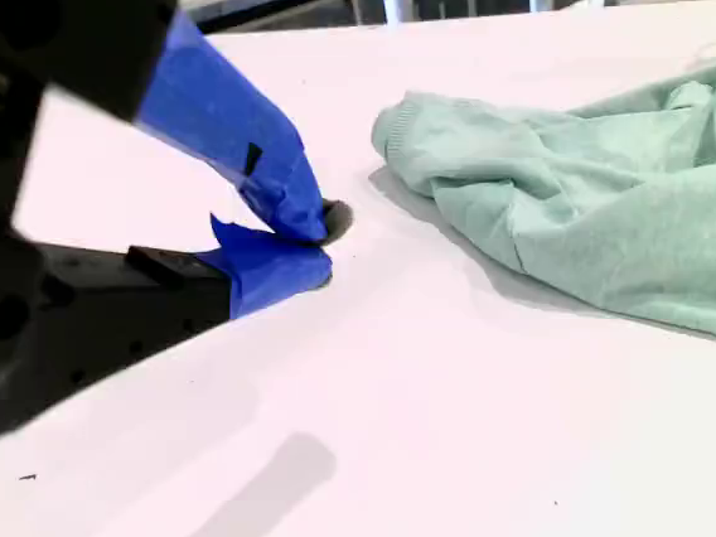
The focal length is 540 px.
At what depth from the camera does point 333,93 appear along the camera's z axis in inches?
19.84

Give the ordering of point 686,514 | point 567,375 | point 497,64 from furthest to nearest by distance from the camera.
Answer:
point 497,64
point 567,375
point 686,514

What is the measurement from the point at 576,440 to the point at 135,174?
0.340m

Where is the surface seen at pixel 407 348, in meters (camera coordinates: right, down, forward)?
(0.016, 0.028, 0.170)

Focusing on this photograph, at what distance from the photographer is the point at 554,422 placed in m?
0.134

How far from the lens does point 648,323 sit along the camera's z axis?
0.517 feet

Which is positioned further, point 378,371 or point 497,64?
point 497,64

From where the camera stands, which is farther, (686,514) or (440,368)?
(440,368)

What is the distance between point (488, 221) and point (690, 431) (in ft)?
0.344

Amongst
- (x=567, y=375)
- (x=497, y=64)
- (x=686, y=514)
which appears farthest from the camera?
(x=497, y=64)

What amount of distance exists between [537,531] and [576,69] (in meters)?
0.403

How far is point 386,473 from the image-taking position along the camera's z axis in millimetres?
132

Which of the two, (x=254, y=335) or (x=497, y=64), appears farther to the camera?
(x=497, y=64)

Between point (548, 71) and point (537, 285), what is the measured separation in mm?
316

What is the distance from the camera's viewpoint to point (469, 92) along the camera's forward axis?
42.2 cm

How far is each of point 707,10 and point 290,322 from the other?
52.9 centimetres

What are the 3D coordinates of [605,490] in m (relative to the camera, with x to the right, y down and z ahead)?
(0.053, 0.052, 0.116)

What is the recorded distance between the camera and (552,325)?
6.50 inches

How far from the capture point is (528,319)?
0.557 feet

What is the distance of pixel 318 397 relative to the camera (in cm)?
16.0

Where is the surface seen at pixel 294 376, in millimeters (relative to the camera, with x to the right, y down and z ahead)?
(-20, 37, 170)

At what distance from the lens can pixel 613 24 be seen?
523 mm

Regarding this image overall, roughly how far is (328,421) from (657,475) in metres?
0.080
